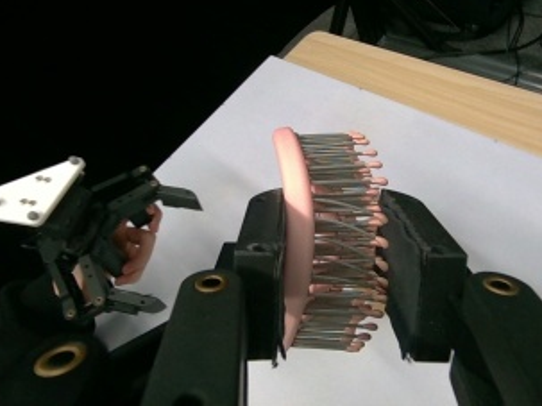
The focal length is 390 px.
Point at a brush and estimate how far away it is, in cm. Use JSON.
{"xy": [333, 267], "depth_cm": 10.0}
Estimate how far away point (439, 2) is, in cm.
148.0
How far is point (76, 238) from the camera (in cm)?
32.1
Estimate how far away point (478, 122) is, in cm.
48.0
